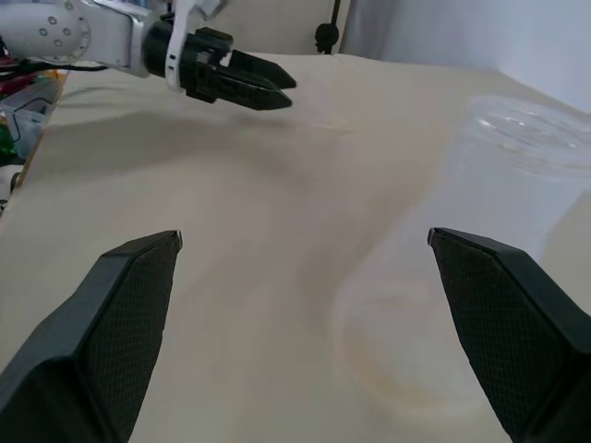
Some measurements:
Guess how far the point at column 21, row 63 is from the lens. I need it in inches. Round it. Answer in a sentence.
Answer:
The distance between the lens and the point at column 21, row 63 is 12in.
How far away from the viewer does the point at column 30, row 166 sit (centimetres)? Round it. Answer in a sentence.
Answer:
The point at column 30, row 166 is at a depth of 30cm.
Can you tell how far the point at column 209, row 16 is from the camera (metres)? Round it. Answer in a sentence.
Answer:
The distance from the camera to the point at column 209, row 16 is 0.33m.
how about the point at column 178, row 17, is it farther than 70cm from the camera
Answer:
no
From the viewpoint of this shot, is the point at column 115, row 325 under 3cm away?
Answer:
no
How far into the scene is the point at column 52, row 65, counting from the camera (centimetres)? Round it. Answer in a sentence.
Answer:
From where the picture was taken, the point at column 52, row 65 is about 32cm away.
